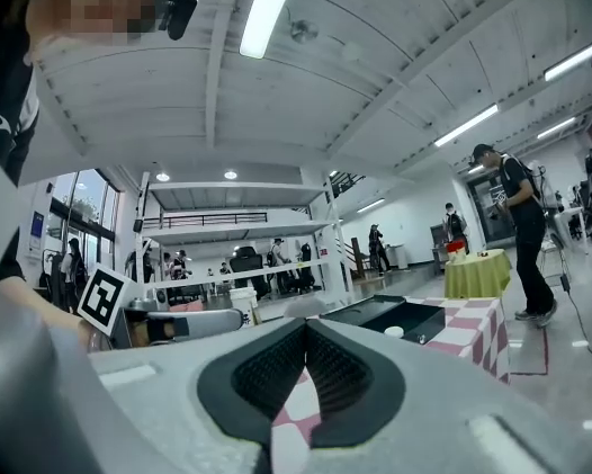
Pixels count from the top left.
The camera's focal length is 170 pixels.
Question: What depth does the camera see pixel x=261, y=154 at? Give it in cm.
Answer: I'd say 236.1cm.

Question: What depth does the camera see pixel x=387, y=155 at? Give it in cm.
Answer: I'd say 312.0cm.

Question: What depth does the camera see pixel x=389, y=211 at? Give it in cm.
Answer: I'd say 445.8cm.

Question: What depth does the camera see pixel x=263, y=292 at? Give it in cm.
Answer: I'd say 254.7cm.

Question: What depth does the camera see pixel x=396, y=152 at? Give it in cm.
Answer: I'd say 299.9cm.

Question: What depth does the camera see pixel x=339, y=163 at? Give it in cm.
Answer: I'd say 292.4cm.

